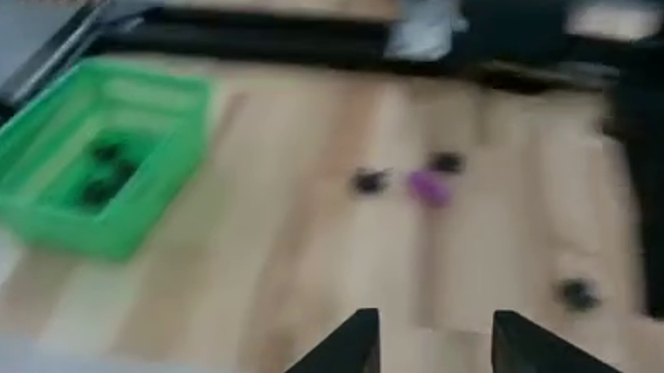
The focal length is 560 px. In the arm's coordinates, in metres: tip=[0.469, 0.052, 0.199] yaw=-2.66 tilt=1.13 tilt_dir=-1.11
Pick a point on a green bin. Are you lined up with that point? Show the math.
Green bin: pixel (84, 156)
Going straight down, the gripper lands: below the picture
Gap right in the picture ≈ -0.239 m
Gap up in the picture ≈ 0.282 m
Picture right, in the arm's axes = (cos(yaw), sin(yaw)) = (cos(-2.66), sin(-2.66)) = (-0.886, -0.463)
Picture up, in the arm's axes = (-sin(yaw), cos(yaw)) = (0.463, -0.886)
Move = gap right × picture right + gap up × picture up = -0.239 × (-0.886, -0.463) + 0.282 × (0.463, -0.886) = (0.342, -0.139) m
Target = tip + move = (0.469, 0.052) + (0.342, -0.139) = (0.811, -0.087) m
Distance to move = √(0.342² + (-0.139)²) = 0.369 m
Lined up (within 0.02 m)? 0.369 ≥ 0.02, so no
